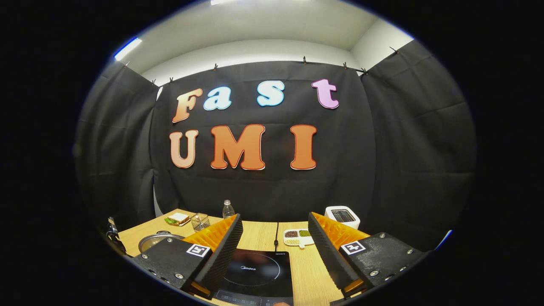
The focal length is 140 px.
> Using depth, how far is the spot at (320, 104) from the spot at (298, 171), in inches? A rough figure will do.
21 inches
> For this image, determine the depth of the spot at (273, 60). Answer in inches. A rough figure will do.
34 inches
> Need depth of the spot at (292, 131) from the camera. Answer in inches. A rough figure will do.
32 inches
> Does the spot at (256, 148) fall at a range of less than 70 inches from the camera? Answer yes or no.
yes
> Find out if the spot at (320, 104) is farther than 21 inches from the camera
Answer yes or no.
yes
